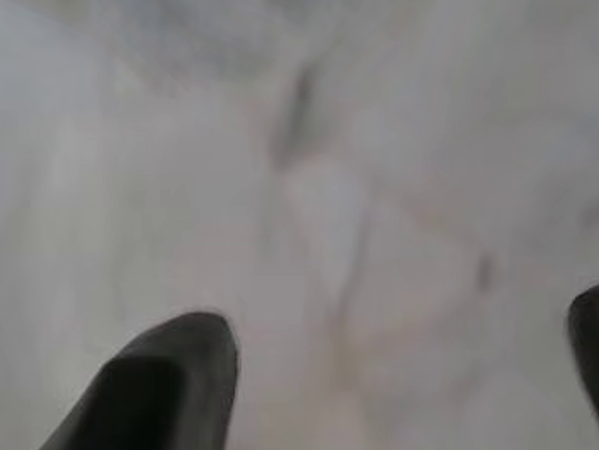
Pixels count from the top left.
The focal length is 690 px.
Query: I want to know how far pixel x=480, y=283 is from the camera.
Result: From where the picture was taken, pixel x=480, y=283 is about 0.690 m away.
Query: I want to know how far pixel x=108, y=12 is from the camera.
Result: From where the picture was taken, pixel x=108, y=12 is about 0.695 m away.
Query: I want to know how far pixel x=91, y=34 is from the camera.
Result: From where the picture was taken, pixel x=91, y=34 is about 0.692 m away.
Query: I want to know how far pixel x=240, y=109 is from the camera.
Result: From where the picture was taken, pixel x=240, y=109 is about 0.680 m away.
